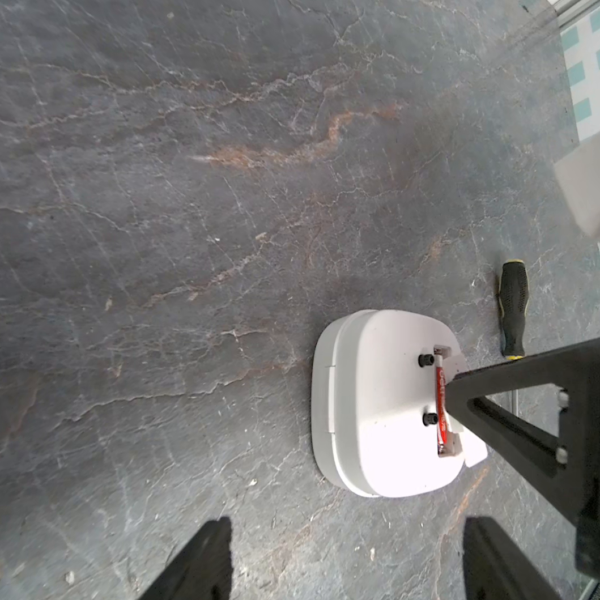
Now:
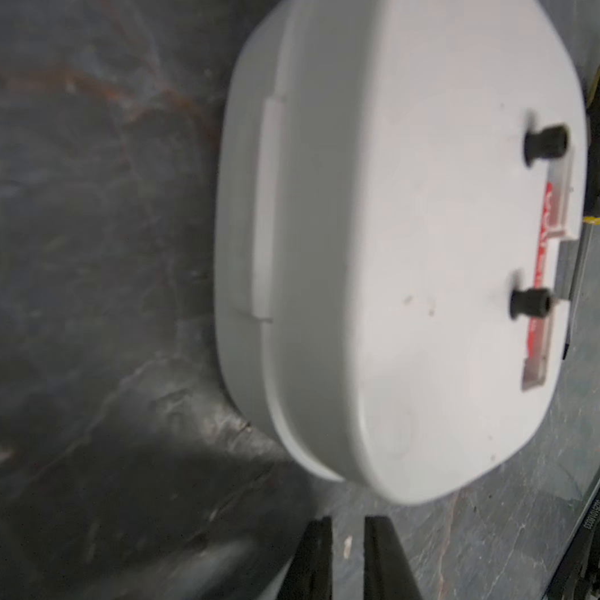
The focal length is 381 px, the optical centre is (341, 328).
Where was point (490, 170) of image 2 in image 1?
[405, 374]
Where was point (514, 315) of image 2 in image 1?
[426, 424]
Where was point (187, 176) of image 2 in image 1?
[301, 385]
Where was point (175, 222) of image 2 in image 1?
[298, 401]
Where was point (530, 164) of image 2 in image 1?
[422, 367]
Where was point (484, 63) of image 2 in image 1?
[396, 344]
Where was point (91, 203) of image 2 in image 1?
[276, 400]
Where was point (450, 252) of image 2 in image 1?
[392, 405]
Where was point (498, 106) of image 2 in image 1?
[405, 353]
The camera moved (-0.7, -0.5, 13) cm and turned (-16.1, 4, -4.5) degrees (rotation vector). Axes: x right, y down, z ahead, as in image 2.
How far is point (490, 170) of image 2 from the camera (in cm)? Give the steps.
Match in image 1: (405, 374)
Lens distortion: small, but non-square pixels can throw off triangulation
Depth by eye ≈ 6.8 cm
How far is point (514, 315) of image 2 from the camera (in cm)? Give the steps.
Match in image 1: (426, 424)
Lens distortion: small
Corrected for the turn = (426, 424) rotated by (16.1, -4, 4.5) degrees = (393, 320)
Shift in x = 393 - 514 = -121 px
Pixels from centre = 393 - 341 = 52 px
Depth = (focal length · move right - pixels from centre · move ahead) / shift = (381 · (-0.7) - 52 · 13) / (-121) = (-266.7 - 676) / (-121) = -942.7 / (-121) = 7.8 cm
